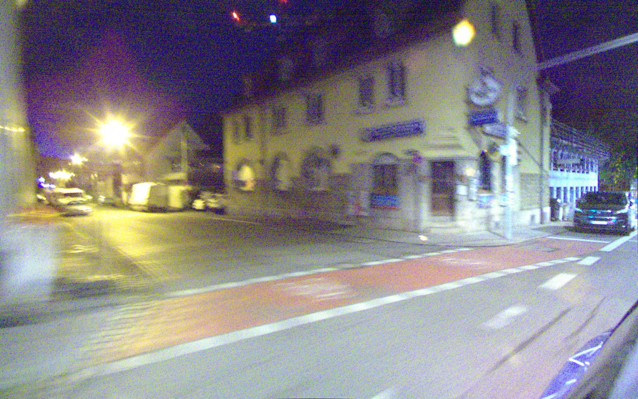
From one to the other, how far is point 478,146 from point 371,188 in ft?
14.5

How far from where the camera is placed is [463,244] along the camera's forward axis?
996 cm

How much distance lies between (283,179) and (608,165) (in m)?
70.8

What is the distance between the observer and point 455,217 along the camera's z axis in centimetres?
1245

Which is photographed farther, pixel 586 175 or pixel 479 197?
pixel 586 175

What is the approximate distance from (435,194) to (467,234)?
186cm

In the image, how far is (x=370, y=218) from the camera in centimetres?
1409

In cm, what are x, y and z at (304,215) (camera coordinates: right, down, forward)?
(-56, 103, 1763)

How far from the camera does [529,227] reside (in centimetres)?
1475

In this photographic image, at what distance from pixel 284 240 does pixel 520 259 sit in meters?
6.53

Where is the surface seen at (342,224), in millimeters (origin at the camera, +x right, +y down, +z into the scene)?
(1244, 1254, 15095)

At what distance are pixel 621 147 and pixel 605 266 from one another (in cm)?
7588

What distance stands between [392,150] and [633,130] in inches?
2944

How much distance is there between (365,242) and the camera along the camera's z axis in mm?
10413

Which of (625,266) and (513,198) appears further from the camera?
(513,198)

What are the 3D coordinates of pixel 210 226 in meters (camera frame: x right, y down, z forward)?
(-4.72, 1.37, 14.98)

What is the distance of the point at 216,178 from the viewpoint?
1425 inches

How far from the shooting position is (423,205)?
1231 centimetres

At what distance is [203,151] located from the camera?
4718cm

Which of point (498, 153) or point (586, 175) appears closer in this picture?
point (498, 153)

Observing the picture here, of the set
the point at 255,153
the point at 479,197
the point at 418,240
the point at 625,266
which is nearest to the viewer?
the point at 625,266

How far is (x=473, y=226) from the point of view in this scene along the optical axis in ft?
40.6

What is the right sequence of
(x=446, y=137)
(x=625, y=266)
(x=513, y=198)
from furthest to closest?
1. (x=513, y=198)
2. (x=446, y=137)
3. (x=625, y=266)
